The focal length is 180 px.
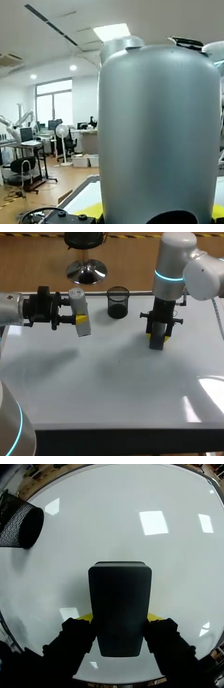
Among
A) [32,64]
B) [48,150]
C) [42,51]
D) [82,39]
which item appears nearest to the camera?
[82,39]

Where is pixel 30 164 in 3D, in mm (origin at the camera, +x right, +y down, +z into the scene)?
(-860, 487, 1675)

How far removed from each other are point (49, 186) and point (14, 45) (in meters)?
2.782

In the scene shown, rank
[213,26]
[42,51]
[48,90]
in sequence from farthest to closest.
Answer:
[48,90] → [42,51] → [213,26]

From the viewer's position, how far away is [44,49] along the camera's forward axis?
3687 millimetres

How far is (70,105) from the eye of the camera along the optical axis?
19.348 ft

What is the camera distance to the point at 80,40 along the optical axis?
352.9 centimetres

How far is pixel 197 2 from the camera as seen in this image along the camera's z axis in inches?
81.79

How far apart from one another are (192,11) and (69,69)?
363.3 cm

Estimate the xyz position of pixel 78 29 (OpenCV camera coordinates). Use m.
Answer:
(-0.675, -1.487, 3.039)

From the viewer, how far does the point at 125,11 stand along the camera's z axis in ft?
8.285

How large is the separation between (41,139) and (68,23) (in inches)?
76.93

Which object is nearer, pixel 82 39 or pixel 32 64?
pixel 82 39

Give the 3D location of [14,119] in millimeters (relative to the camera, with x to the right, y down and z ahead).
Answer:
(-3305, 134, 5442)

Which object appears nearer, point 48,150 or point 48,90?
point 48,150

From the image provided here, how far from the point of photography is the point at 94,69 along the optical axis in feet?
17.584

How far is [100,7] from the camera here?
2.390 m

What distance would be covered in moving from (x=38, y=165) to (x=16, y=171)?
71.71 inches

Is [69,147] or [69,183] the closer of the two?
[69,183]

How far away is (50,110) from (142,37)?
158.24 inches

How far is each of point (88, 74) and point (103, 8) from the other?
3.379m

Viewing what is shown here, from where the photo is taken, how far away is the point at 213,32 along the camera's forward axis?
9.574 feet

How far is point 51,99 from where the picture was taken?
6082 mm
